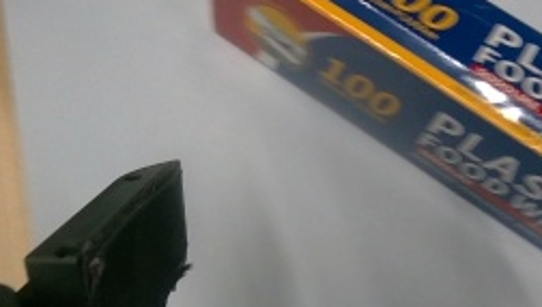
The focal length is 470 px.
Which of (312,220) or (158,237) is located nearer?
(158,237)

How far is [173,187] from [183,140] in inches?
4.67

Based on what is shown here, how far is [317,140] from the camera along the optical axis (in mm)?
210

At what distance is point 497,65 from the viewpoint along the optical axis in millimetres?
167

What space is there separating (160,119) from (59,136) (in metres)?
0.041

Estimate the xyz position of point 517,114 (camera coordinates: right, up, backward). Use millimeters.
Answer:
(87, 14, -158)

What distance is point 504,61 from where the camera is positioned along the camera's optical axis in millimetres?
168

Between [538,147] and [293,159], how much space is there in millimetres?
98

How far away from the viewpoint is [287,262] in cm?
18.5

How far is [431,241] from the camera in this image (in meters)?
0.191

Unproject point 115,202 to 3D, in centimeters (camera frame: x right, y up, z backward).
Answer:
(-2.5, -0.8, -7.9)

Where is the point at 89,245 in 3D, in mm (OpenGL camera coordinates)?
(-25, -13, -68)

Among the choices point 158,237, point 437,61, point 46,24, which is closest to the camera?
point 158,237

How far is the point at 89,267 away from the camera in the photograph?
2.60 inches

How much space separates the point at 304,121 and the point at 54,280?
0.520 feet

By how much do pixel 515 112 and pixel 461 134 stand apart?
0.021m

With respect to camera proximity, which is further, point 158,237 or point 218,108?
point 218,108

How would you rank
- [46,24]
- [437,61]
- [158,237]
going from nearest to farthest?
1. [158,237]
2. [437,61]
3. [46,24]

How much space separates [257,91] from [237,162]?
3.7 centimetres

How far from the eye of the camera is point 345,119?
8.43 inches

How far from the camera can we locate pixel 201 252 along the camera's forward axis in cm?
18.5

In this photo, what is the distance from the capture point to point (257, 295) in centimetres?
17.9

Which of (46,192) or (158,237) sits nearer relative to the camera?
(158,237)
